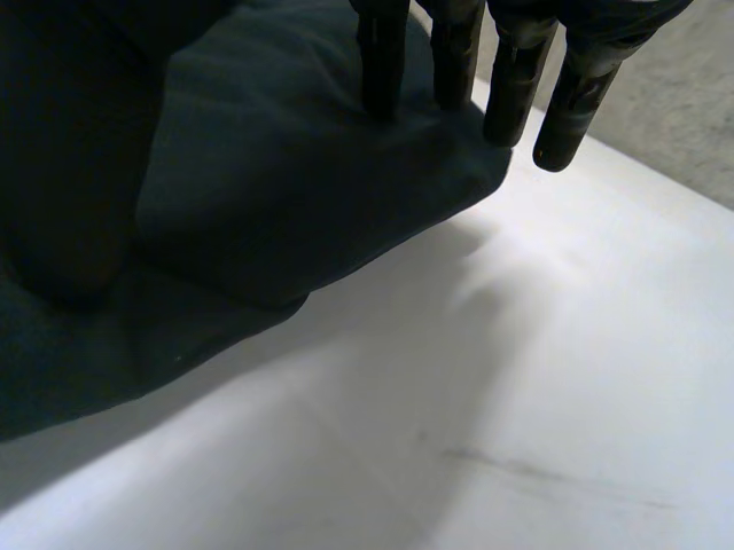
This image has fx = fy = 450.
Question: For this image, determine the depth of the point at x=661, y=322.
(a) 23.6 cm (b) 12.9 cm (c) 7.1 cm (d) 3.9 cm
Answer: a

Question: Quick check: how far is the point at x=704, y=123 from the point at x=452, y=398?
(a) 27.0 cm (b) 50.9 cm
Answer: b

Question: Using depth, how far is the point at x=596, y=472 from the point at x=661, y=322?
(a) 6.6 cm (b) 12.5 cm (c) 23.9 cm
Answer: b

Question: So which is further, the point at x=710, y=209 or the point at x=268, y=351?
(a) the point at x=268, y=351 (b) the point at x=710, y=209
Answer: b

